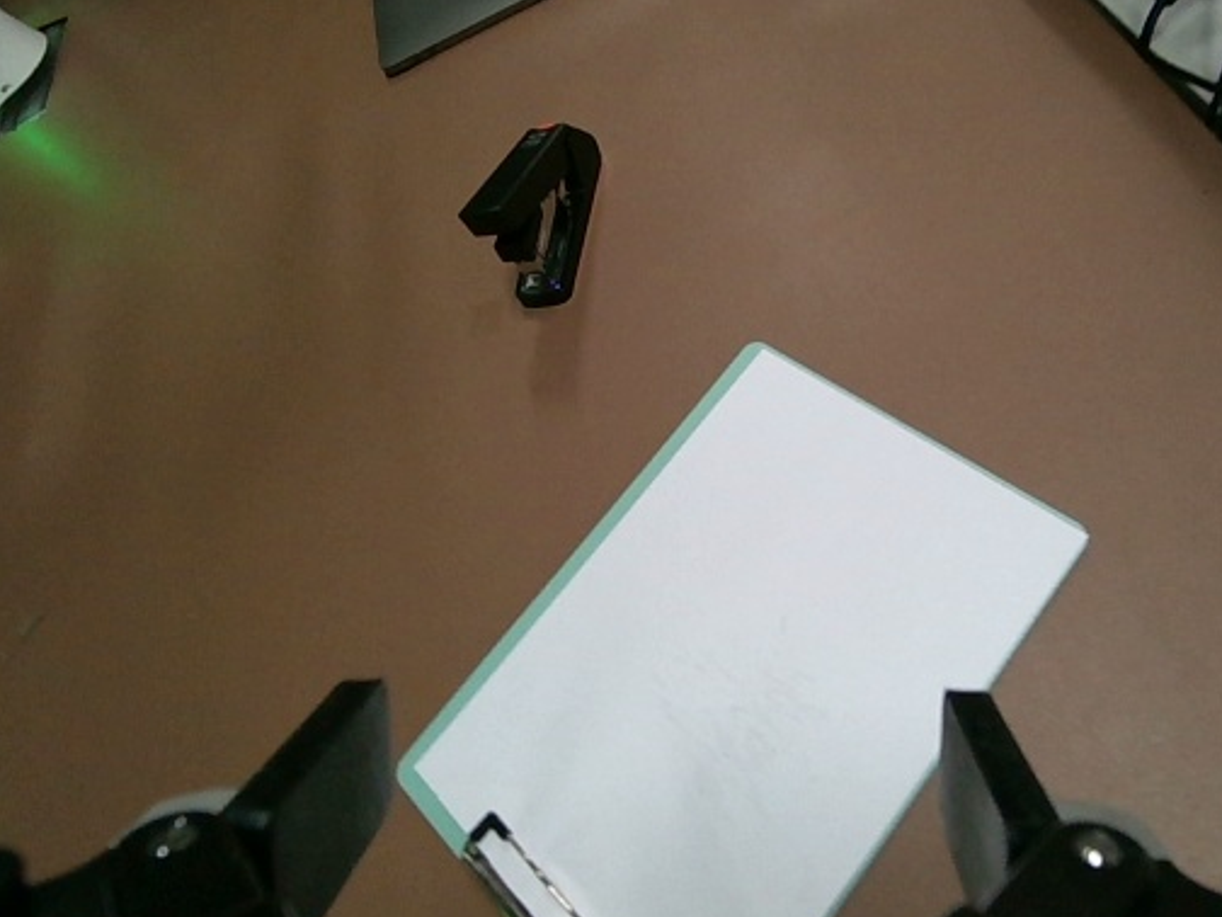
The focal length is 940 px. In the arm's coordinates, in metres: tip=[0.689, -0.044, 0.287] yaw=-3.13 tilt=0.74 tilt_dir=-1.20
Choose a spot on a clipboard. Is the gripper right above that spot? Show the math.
Clipboard: at (684, 753)
Where the gripper would land: (922, 854)
Gap right in the picture ≈ -0.107 m
Gap up in the picture ≈ 0.049 m
Picture right, in the arm's axes = (cos(yaw), sin(yaw)) = (cos(-3.13), sin(-3.13)) = (-1.000, -0.012)
Picture up, in the arm's axes = (-sin(yaw), cos(yaw)) = (0.012, -1.000)
Move = gap right * picture right + gap up * picture up = -0.107 * (-1.000, -0.012) + 0.049 * (0.012, -1.000) = (0.108, -0.048) m
New position = tip + move = (0.689, -0.044) + (0.108, -0.048) = (0.797, -0.092) m
Length of the move = sqrt(0.108^2 + (-0.048)^2) = 0.118 m
Lined up (within 0.02 m)? 0.118 >= 0.02, so no
